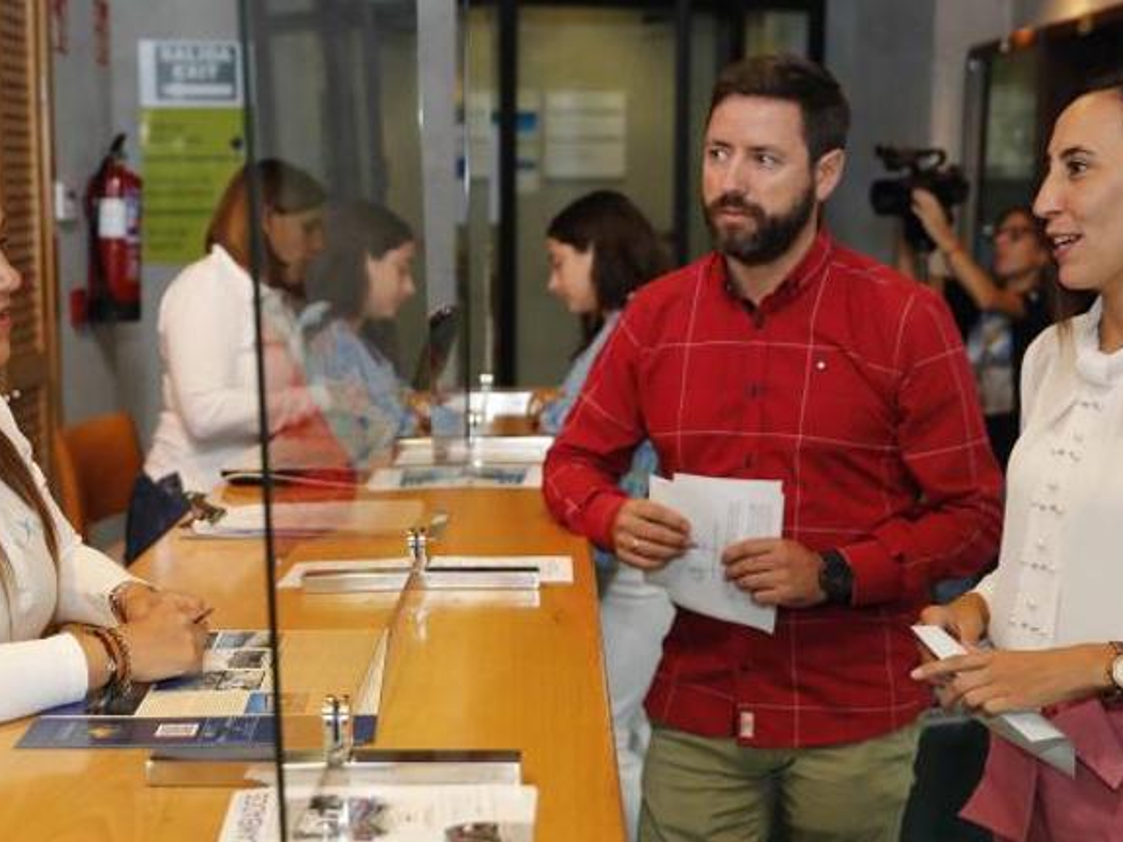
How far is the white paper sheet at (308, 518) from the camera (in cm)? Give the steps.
Edges: (195, 522), (427, 516)
True size ≈ 31.8 cm
Size in the image = √((427 - 195)² + (522 - 516)²) = 232 px
Focal length ≈ 1720 px
Distance from the camera = focal length · true size / size in the image = 1720 · 31.8 / 232 = 235.8 cm
